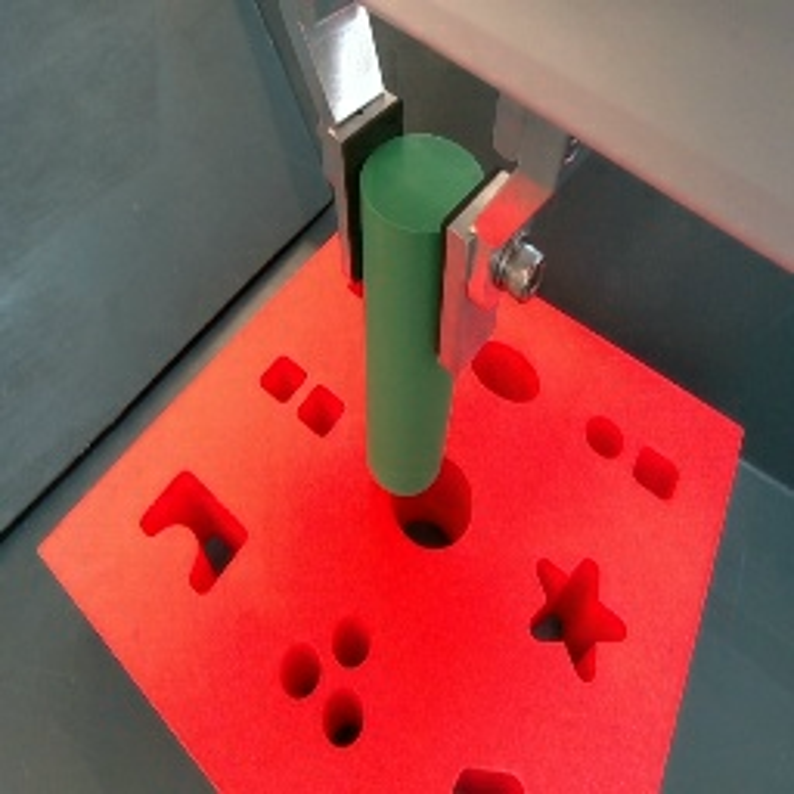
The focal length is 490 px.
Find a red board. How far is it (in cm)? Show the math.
Pixel: (528, 621)
Endpoints: (107, 475), (698, 617)
Apparent span = √((698 − 107)² + (617 − 475)²) = 608 px
Physical span ≈ 24.9 cm
Depth = focal length × physical span ÷ apparent span = 490 × 24.9 ÷ 608 = 20.1 cm
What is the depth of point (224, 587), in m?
0.188
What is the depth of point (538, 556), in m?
0.199
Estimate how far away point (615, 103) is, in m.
0.066
